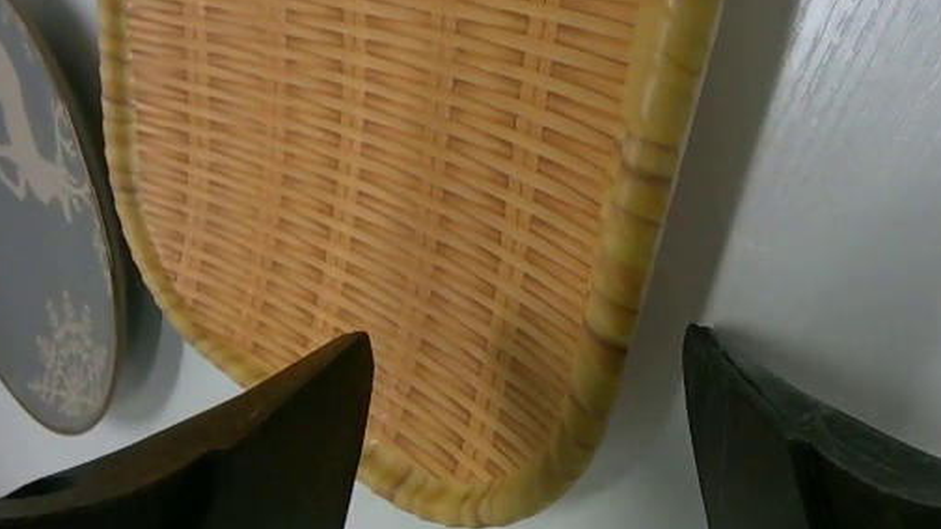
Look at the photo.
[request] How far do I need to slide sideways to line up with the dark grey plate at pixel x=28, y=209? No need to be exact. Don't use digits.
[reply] Twenty-three centimetres to the left.
